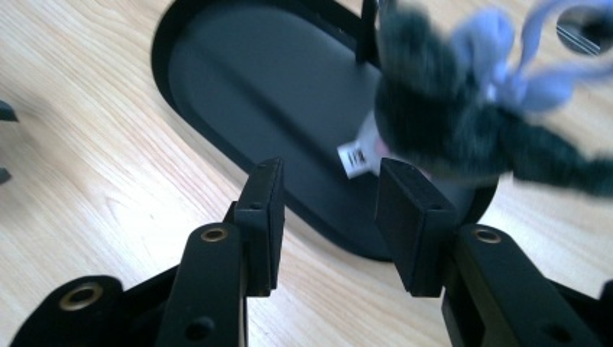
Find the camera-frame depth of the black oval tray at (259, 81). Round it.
28 cm.
